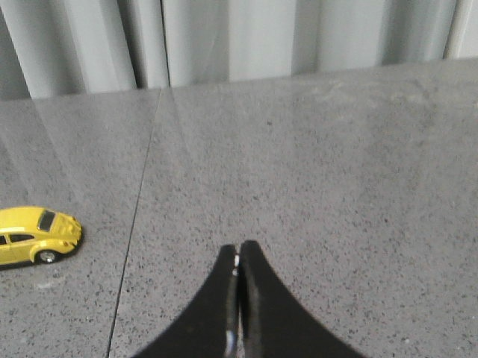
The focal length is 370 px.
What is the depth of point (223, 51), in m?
0.667
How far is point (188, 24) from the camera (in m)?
0.619
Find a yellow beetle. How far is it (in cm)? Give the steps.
Pixel: (35, 233)
Endpoints: (39, 206), (41, 261)
Apparent size = √((41 - 39)² + (261 - 206)²) = 55 px
True size ≈ 4.9 cm
Depth = focal length · true size / apparent size = 370 · 4.9 / 55 = 33.0 cm
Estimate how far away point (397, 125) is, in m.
0.497
